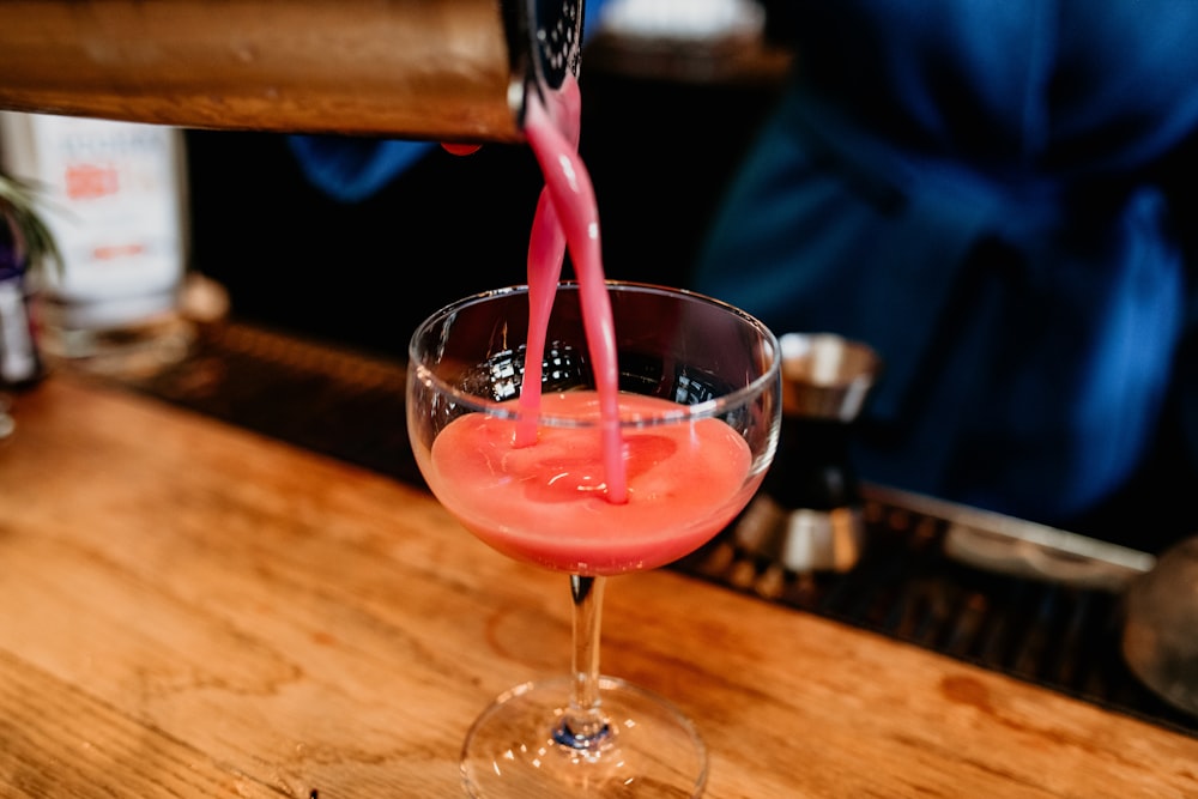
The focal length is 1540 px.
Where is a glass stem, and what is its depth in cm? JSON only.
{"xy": [585, 670], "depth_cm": 43.7}
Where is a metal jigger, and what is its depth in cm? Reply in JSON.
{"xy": [812, 460], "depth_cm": 51.4}
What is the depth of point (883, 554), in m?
0.52
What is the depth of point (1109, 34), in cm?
59.9
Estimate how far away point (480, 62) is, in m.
0.36
